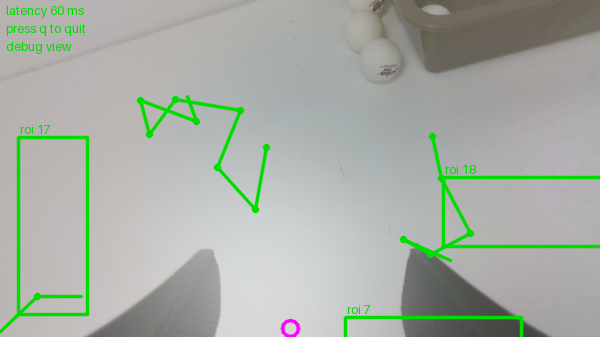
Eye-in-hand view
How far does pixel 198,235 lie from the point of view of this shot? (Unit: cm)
Around 36.1 centimeters
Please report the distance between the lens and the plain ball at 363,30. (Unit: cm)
Around 41.7 centimeters
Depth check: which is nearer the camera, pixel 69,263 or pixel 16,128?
Pixel 69,263
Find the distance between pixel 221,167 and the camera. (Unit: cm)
Around 39.3 centimeters
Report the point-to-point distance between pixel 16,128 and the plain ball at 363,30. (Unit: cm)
Around 37.9 centimeters
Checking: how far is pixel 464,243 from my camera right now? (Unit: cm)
Around 32.7 centimeters
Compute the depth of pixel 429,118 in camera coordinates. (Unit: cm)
Around 39.0 centimeters
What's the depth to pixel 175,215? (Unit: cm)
Around 37.4 centimeters
